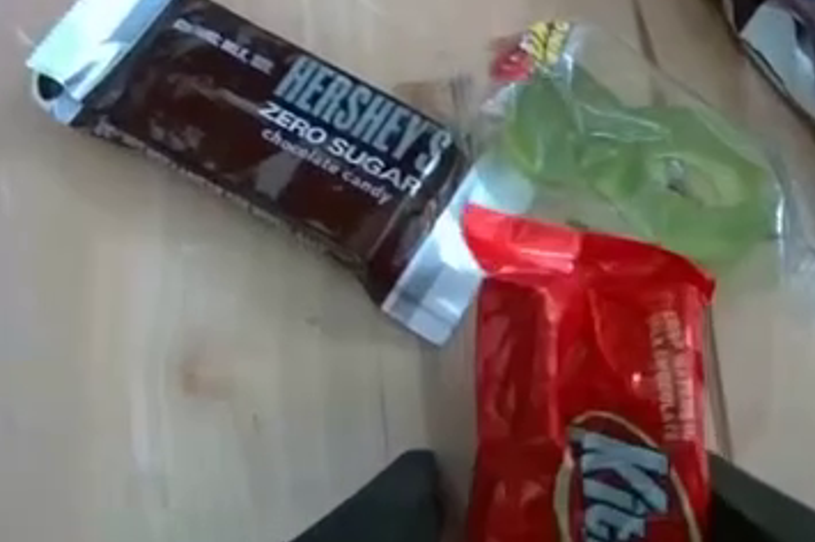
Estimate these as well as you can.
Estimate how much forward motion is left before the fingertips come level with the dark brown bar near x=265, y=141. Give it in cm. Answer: Approximately 2.2 cm.
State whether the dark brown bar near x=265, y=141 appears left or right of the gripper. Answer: Going by the photo, left.
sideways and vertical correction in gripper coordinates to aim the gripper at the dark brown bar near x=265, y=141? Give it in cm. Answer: It's 4.7 cm to the left and 4.8 cm up.
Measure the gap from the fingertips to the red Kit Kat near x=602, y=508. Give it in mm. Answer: That's about 22 mm.
